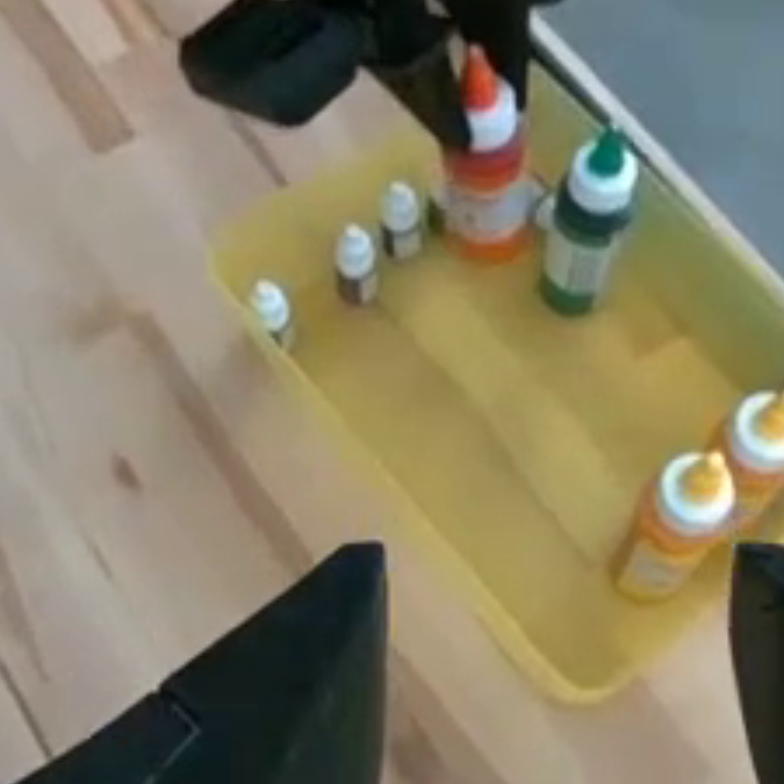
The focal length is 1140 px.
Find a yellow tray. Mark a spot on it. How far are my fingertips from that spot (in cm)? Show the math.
Where the fingertips would meet: at (582, 601), depth ≈ 10.9 cm
Yellow tray: at (517, 412), depth ≈ 53.0 cm
Ahead = object depth - fingertip depth = 53.0 - 10.9 = 42.1 cm
Right of the fingertips ≈ 1.1 cm
Down from the fingertips ≈ -1.6 cm
Distance = √(ahead² + right² + down²) = √(42.1² + 1.1² + (-1.6)²) = 42.1 cm
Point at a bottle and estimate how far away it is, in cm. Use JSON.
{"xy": [587, 221], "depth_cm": 48.7}
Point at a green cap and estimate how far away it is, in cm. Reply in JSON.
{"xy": [608, 155], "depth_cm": 46.9}
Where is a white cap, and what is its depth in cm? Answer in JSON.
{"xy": [353, 249], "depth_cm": 51.8}
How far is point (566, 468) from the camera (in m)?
0.519
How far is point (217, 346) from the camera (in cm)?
53.7
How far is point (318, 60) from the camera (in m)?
0.344
